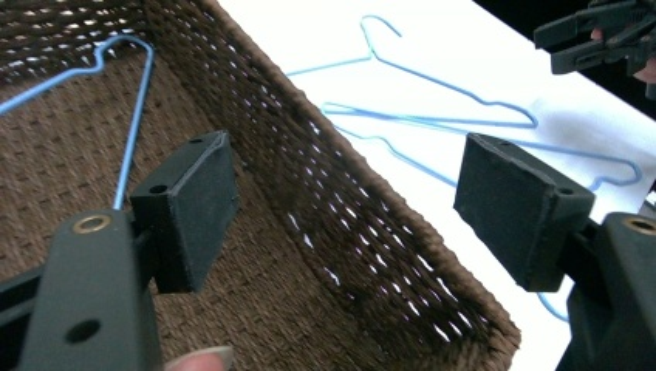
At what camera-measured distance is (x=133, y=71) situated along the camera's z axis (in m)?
0.312

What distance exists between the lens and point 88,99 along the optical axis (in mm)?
284

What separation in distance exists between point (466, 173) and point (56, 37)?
1.152ft

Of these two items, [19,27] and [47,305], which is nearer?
[47,305]

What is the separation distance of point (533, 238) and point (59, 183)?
0.954ft

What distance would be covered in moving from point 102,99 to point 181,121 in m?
0.069

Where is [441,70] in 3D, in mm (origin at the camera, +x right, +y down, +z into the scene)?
(149, -152, 440)

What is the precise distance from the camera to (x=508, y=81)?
0.462 meters

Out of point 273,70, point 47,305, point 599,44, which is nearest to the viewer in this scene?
point 47,305

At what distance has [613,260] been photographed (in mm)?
63

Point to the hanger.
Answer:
(135, 125)

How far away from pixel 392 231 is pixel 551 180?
0.088 meters

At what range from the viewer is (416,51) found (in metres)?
0.452

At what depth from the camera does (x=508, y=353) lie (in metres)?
0.122

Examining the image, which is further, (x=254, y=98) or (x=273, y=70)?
(x=254, y=98)

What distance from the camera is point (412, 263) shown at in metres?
0.159

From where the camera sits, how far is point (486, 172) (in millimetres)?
98

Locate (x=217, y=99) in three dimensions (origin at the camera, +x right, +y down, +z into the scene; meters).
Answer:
(-0.089, -0.070, 0.271)
